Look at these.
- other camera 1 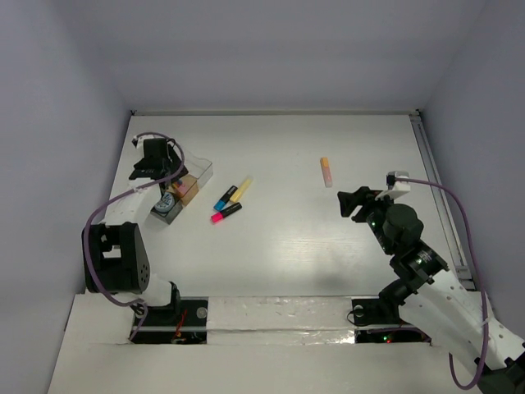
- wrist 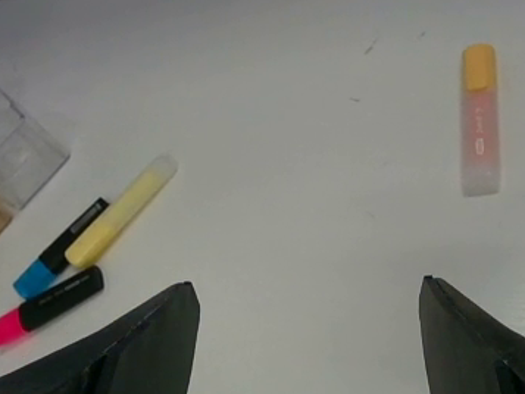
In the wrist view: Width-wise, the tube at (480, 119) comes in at 2.4 cm.
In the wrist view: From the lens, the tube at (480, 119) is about 39.1 cm away.
